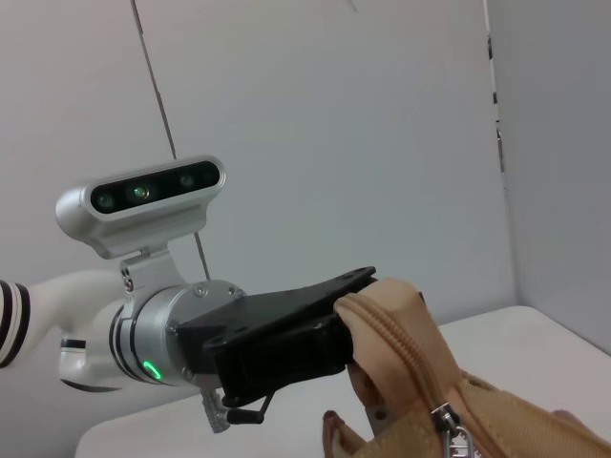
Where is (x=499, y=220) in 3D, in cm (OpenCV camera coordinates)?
(25.1, -1.3, 77.8)

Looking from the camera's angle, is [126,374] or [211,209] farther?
[211,209]

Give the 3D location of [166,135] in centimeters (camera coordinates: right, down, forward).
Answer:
(-16.6, -10.8, 66.2)

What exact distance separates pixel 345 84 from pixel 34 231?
1.296ft

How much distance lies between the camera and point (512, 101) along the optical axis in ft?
2.272

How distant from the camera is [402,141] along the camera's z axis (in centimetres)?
72.2

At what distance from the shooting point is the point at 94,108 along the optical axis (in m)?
0.637

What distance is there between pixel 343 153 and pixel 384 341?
1.767 feet

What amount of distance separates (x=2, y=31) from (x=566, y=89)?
1.905ft

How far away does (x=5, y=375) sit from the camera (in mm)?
699

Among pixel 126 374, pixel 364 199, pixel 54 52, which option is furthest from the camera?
pixel 364 199

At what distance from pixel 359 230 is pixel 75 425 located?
17.03 inches

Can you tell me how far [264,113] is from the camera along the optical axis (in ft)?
2.224

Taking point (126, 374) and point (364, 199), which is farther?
point (364, 199)

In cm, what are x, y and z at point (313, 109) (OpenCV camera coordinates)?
(0.2, -14.4, 68.8)

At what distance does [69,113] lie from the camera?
2.080 feet

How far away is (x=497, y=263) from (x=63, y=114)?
575 mm

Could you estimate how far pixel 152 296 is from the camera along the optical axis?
12.53 inches

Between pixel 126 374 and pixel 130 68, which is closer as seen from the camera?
pixel 126 374

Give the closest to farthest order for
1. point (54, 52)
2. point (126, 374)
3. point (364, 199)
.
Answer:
point (126, 374)
point (54, 52)
point (364, 199)

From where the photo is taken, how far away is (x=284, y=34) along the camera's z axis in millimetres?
656

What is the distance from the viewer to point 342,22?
2.182 ft

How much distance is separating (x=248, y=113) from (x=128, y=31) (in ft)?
0.501
